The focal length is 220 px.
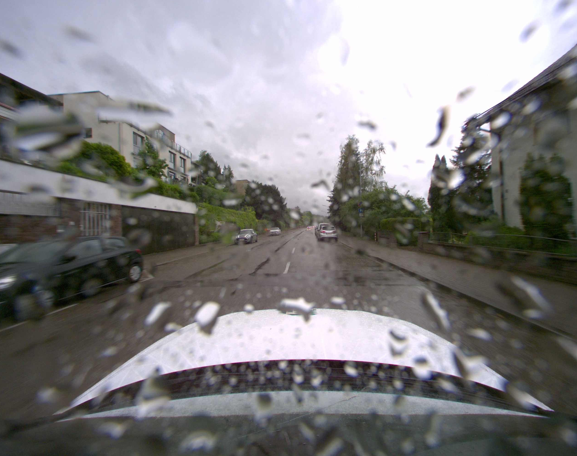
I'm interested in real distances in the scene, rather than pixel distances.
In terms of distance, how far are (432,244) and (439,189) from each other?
752 centimetres

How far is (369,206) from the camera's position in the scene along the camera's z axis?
71.5 ft

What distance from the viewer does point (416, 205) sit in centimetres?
1876

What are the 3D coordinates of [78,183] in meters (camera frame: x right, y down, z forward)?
(-8.67, -1.81, 9.42)

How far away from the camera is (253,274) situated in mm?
7022

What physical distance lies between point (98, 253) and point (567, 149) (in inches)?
626

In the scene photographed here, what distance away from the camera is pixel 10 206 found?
856 centimetres

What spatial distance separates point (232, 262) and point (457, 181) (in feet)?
53.1

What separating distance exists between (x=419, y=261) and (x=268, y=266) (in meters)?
5.64

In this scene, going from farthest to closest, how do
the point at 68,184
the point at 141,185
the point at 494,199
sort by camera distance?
the point at 141,185, the point at 494,199, the point at 68,184

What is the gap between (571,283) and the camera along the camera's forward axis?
4.59 m

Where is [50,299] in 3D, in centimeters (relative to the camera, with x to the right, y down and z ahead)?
(-456, 136, 443)

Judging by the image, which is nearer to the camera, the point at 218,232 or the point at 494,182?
the point at 494,182

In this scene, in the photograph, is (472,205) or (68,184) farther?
(472,205)

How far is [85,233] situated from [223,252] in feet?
20.7

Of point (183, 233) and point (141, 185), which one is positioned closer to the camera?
point (141, 185)

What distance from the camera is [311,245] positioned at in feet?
53.2

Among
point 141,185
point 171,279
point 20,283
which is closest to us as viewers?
point 20,283

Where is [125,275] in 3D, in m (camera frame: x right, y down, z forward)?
(-4.64, 1.33, 6.50)

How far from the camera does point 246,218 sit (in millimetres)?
40322

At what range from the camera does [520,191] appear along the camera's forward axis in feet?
21.5

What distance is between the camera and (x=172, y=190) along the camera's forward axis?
17623 millimetres

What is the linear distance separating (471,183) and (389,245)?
7004 millimetres
